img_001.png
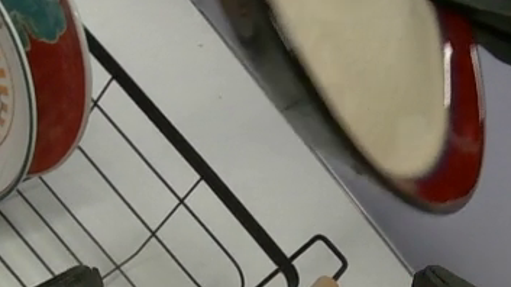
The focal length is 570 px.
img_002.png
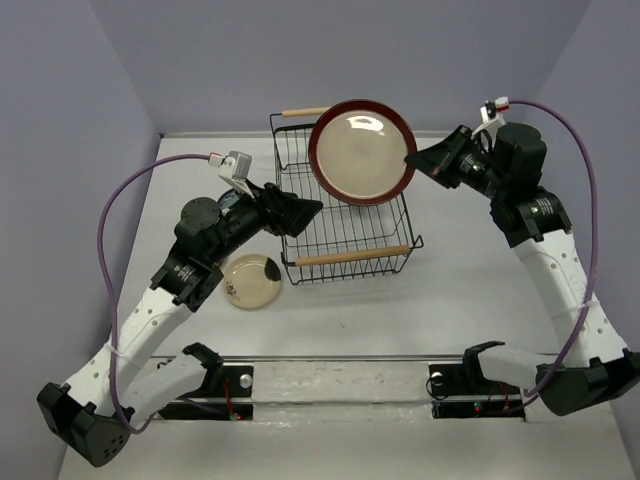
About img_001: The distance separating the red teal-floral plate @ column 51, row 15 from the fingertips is 33.8 cm.
